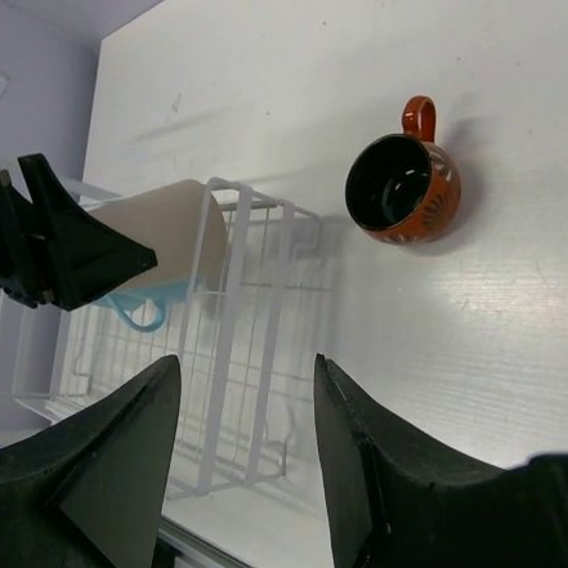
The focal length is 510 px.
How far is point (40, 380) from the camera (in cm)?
80.2
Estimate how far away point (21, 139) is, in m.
0.821
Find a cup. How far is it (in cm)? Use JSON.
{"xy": [402, 192], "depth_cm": 41.3}
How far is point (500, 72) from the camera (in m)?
0.384
